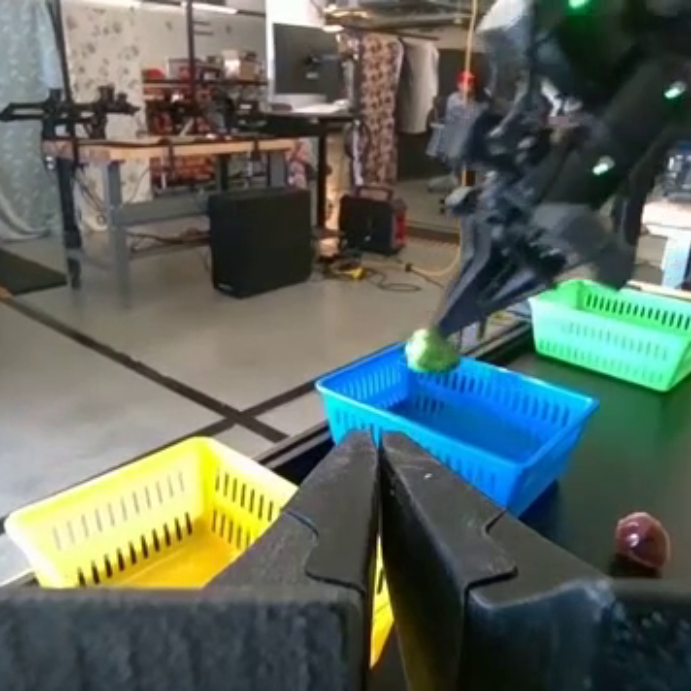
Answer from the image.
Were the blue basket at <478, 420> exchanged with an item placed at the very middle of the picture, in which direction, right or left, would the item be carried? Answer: Right
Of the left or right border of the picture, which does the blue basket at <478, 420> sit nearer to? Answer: Right
